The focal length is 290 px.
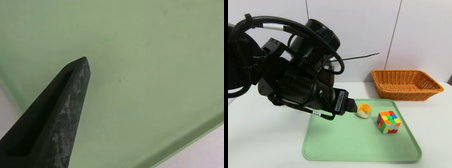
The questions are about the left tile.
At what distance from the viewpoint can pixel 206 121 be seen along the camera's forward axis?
0.28 m

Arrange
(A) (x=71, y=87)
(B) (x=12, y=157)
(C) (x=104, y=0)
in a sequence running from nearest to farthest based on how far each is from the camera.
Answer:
(B) (x=12, y=157) → (A) (x=71, y=87) → (C) (x=104, y=0)

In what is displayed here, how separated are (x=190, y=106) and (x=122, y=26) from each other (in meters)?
0.10

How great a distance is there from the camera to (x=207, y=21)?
27.6cm

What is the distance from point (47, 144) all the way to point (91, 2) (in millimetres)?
214

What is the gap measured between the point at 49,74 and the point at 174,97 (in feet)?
0.39

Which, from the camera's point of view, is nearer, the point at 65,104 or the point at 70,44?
the point at 65,104

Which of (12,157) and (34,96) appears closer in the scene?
(12,157)

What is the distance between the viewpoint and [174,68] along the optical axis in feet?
0.91

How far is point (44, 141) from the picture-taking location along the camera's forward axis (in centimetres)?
8.4

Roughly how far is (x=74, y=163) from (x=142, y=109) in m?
0.08

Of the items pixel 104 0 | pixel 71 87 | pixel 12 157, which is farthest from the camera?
pixel 104 0

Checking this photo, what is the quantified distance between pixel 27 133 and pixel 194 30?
8.87 inches

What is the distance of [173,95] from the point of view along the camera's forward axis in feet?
0.92

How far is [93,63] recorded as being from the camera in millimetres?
280

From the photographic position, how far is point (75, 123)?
0.11 metres

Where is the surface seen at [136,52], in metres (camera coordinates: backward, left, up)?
(-0.279, -0.025, 0.031)

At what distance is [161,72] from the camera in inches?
10.98

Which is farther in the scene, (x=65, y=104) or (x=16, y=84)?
(x=16, y=84)

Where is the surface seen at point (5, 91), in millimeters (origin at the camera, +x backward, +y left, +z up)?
(-279, 92, -6)

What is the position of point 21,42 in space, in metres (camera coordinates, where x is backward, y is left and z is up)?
(-0.281, 0.079, 0.038)

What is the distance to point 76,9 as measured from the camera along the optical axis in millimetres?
279

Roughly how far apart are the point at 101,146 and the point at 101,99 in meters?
0.04
